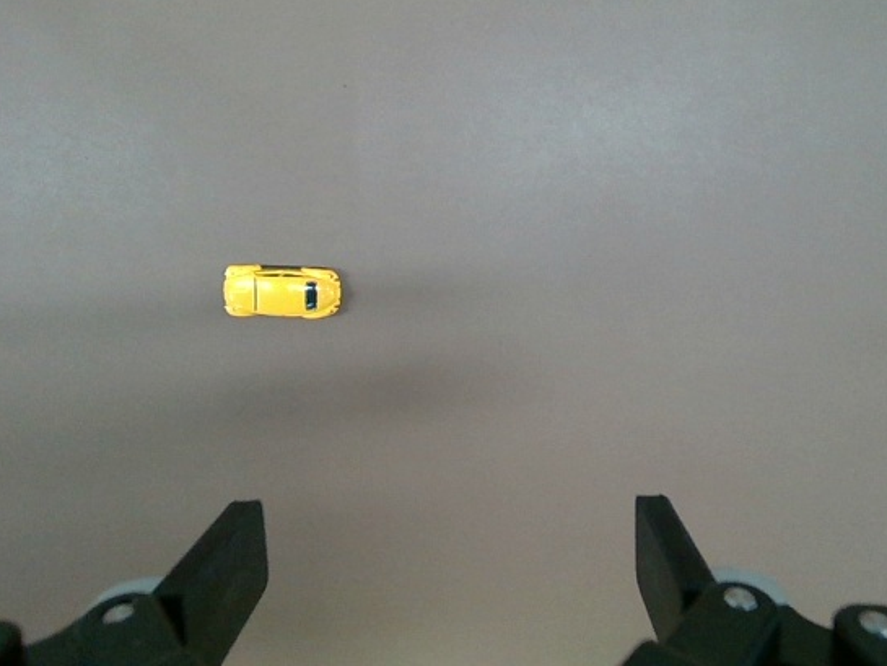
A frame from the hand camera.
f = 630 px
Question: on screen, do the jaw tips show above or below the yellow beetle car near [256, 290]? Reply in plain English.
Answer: The jaw tips appear below the yellow beetle car near [256, 290] in the picture.

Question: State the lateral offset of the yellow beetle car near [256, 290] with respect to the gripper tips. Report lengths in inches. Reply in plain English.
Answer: The off-center distance of the yellow beetle car near [256, 290] from the gripper centerline is 7.7in left.

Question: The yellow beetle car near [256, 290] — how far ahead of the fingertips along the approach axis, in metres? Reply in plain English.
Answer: Ignoring sideways offset, the yellow beetle car near [256, 290] is ahead of the fingertips along the gripper's pointing direction by 0.394m.

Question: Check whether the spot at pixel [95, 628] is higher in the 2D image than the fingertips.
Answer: No.

